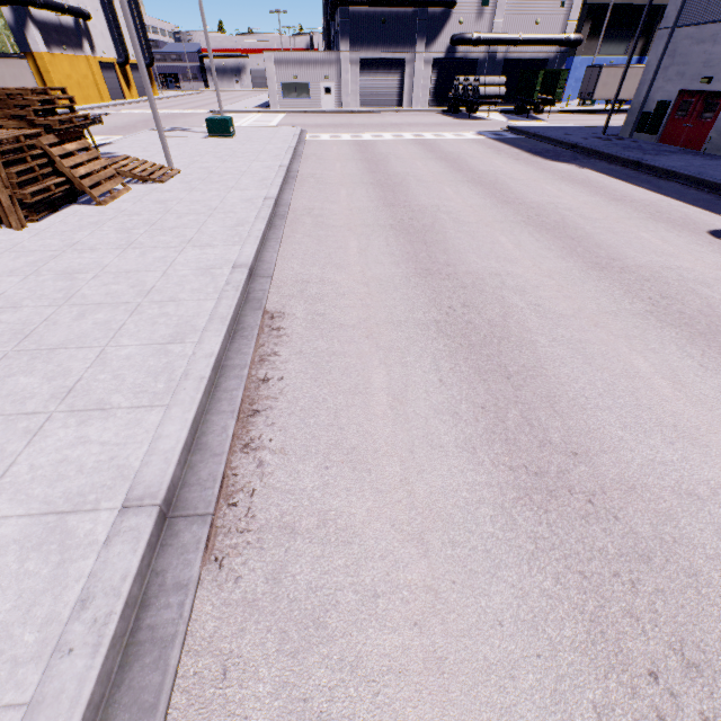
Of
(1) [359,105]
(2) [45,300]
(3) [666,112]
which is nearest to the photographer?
(2) [45,300]

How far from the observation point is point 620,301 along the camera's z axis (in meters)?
6.55

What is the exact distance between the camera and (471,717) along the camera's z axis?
231 cm

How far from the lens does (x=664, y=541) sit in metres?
3.18

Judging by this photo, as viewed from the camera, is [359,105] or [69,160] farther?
[359,105]

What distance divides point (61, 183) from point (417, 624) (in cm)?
1386

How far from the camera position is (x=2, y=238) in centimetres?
834

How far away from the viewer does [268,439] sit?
160 inches

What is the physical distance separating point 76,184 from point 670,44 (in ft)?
93.2

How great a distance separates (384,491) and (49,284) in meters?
7.07

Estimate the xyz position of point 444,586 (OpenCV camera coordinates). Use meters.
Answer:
(0.67, 1.81, 2.90)

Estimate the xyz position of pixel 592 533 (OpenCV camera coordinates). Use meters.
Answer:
(2.07, 1.55, 3.23)

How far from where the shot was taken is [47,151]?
31.1ft

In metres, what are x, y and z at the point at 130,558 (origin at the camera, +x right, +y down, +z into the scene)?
(-1.78, 1.53, 2.79)

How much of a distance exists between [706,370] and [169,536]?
22.6 ft

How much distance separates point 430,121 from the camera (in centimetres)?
3244

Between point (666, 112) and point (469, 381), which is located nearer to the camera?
point (469, 381)

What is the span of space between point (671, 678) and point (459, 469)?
6.53 feet

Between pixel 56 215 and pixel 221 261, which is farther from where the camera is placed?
pixel 56 215

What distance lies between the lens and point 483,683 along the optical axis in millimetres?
2434

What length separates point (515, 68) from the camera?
132ft

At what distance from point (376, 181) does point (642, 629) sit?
47.2 feet

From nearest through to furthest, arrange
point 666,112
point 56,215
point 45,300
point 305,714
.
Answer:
point 305,714
point 45,300
point 56,215
point 666,112
